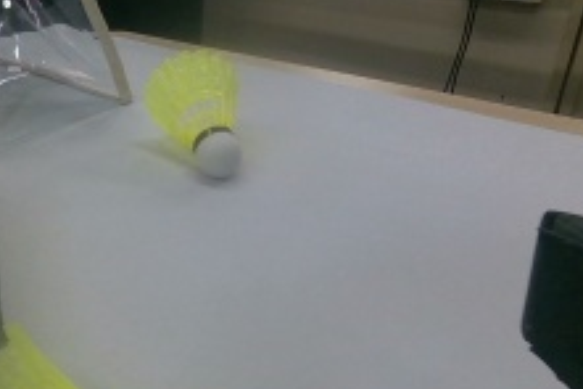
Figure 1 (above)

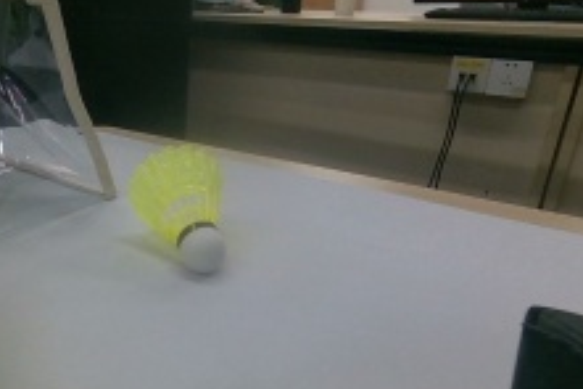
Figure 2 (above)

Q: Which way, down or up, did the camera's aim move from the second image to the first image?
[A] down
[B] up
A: [A]
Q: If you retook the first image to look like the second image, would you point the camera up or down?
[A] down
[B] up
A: [B]
